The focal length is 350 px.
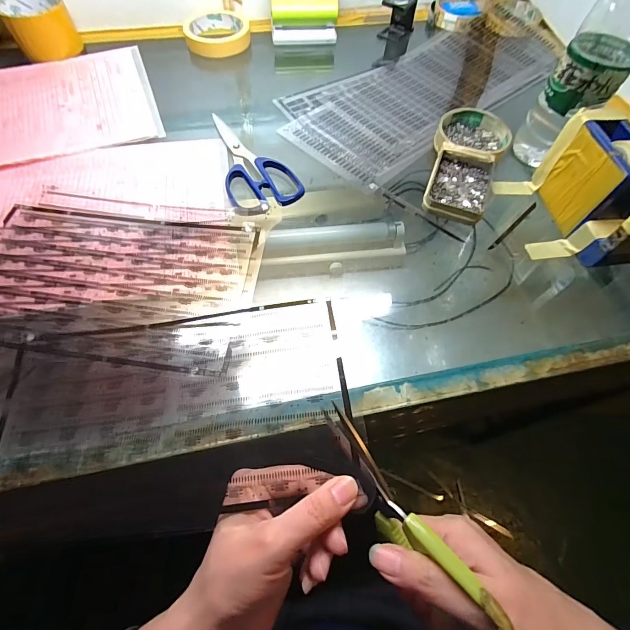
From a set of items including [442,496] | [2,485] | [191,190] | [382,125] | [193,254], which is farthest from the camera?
[442,496]

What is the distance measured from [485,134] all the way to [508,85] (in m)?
0.142

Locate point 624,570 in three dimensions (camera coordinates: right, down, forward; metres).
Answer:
(0.742, 0.611, 0.875)

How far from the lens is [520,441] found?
1.013 m

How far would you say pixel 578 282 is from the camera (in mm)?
560

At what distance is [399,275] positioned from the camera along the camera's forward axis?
553 mm

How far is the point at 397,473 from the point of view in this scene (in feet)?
3.253

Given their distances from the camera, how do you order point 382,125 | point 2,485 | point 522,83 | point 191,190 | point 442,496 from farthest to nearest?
point 442,496 > point 522,83 > point 382,125 > point 191,190 > point 2,485

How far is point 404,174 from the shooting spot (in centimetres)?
60.4

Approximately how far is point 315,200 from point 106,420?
1.446 ft

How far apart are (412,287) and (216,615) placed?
1.479 feet

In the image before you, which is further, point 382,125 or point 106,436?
point 382,125

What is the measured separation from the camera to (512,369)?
0.305m

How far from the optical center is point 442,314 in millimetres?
517

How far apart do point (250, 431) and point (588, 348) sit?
299 mm

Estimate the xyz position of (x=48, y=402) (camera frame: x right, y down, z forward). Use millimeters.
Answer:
(-204, 67, 269)

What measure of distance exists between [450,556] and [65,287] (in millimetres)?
359

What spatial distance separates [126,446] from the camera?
260 millimetres

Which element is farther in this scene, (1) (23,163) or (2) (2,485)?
(1) (23,163)

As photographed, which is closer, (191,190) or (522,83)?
(191,190)

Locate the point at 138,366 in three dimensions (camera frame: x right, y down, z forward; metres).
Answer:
(-0.143, 0.041, 0.284)

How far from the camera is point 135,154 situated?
0.404 meters

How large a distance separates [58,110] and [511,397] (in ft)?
3.821
